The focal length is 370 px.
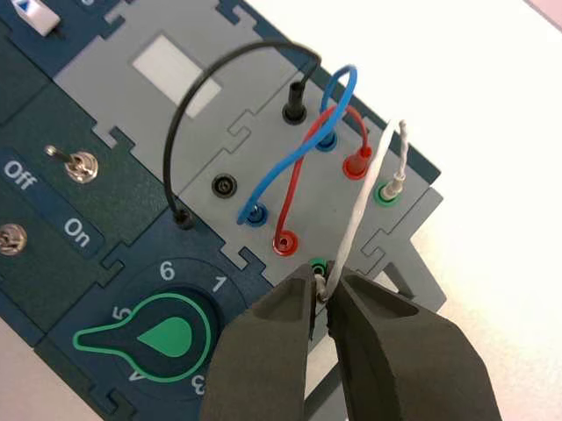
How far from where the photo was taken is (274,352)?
0.243 ft

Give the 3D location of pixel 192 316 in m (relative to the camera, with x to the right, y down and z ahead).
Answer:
(-0.042, 0.050, 0.180)

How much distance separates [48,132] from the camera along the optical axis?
8.36 inches

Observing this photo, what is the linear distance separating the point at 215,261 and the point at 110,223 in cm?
6.1

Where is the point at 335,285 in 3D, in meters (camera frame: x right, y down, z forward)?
(0.017, 0.023, 0.116)

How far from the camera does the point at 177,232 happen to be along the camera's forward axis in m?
0.205

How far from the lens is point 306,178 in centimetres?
20.6

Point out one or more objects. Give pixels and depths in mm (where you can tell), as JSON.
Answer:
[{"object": "white wire", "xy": [360, 204]}, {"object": "green knob", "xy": [159, 338], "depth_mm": 178}]

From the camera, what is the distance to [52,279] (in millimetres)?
204

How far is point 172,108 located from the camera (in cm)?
21.2

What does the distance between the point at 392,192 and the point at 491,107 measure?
6.97 inches

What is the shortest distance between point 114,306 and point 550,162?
1.092ft

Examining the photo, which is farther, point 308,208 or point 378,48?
point 378,48

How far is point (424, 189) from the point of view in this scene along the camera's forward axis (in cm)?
20.4

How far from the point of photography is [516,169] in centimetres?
29.2

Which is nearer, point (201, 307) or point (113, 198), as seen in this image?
point (201, 307)

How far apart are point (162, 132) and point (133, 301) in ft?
0.304

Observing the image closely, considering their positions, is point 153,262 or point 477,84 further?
point 477,84
